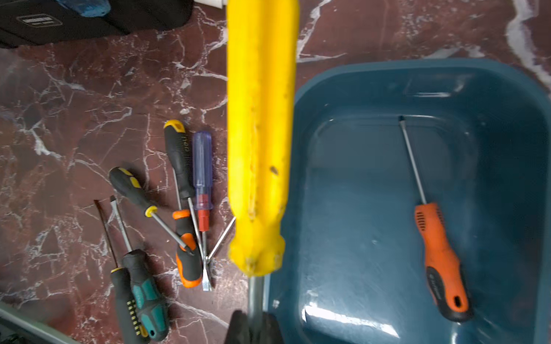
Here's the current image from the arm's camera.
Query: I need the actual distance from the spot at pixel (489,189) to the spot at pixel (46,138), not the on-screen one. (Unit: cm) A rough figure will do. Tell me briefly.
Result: Around 55 cm.
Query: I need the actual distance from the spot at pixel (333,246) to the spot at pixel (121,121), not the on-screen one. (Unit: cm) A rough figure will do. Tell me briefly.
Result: Around 31 cm.
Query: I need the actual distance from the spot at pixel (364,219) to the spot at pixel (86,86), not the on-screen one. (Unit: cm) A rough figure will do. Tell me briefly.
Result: Around 41 cm.
